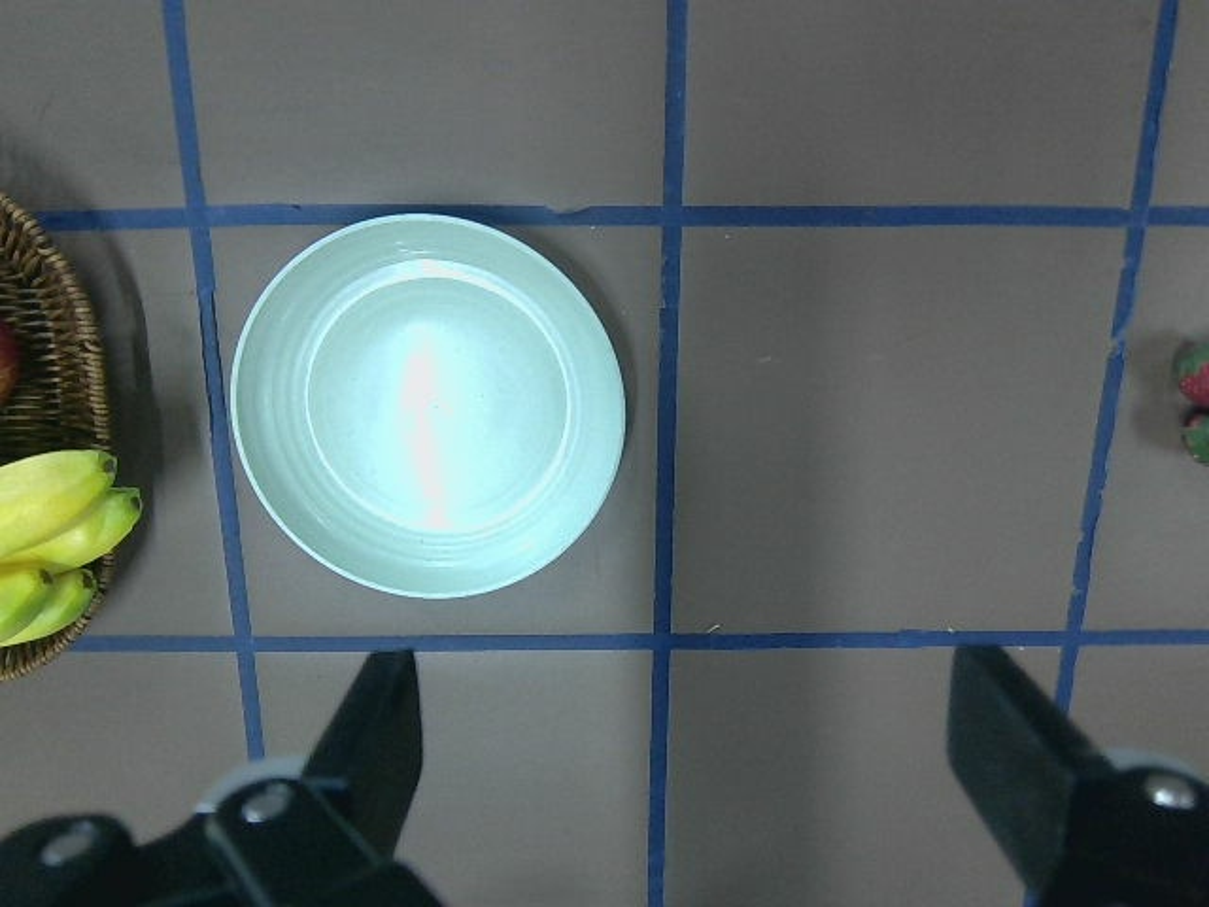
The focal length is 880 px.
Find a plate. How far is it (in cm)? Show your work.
Location: (429, 397)
Edges: (233, 407), (624, 407)
Apparent size = 624 − 233 = 391 px
True size ≈ 19.8 cm
Distance from the camera = focal length × true size ÷ apparent size = 880 × 19.8 ÷ 391 = 44.6 cm
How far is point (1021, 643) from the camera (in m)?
0.513
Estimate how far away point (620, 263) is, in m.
0.454
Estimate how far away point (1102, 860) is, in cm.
8.4
